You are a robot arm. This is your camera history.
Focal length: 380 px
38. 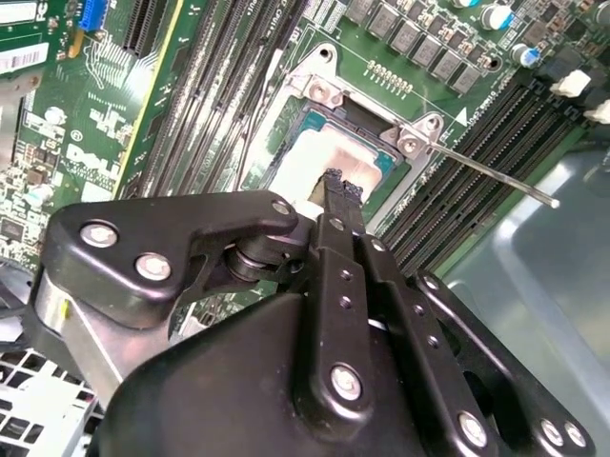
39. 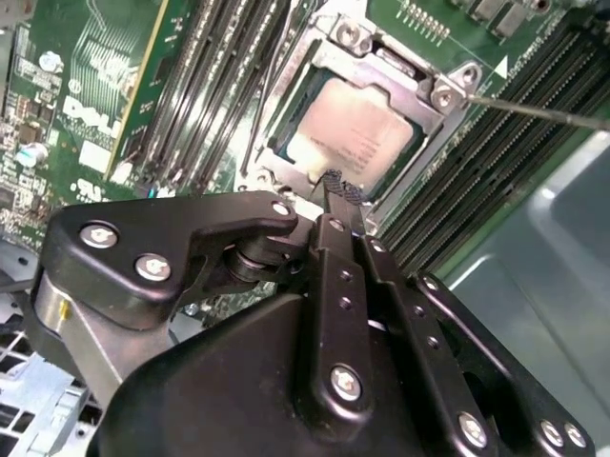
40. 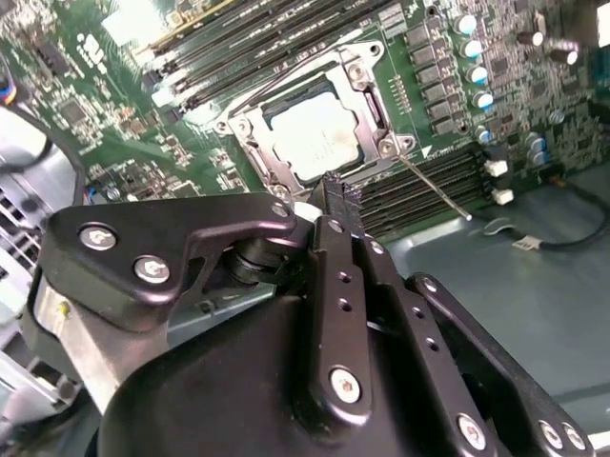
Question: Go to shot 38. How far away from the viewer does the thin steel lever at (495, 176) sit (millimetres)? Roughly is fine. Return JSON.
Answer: {"answer_mm": 125}

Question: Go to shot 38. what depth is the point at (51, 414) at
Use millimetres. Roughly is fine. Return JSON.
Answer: {"answer_mm": 229}

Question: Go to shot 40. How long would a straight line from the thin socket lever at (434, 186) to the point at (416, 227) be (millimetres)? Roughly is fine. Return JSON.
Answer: {"answer_mm": 31}

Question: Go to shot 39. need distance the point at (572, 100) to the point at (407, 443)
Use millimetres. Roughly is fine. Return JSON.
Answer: {"answer_mm": 155}

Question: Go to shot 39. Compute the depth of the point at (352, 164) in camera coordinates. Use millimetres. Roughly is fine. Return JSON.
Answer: {"answer_mm": 165}

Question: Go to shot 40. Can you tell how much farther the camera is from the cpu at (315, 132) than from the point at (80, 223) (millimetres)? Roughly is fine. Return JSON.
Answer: {"answer_mm": 140}

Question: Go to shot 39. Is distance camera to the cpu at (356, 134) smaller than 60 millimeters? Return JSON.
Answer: {"answer": false}

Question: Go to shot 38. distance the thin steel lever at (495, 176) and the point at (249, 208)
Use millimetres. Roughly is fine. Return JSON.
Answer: {"answer_mm": 82}

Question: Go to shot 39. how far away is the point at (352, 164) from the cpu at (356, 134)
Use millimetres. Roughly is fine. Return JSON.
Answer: {"answer_mm": 13}

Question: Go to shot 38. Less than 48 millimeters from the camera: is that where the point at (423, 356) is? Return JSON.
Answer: {"answer": false}

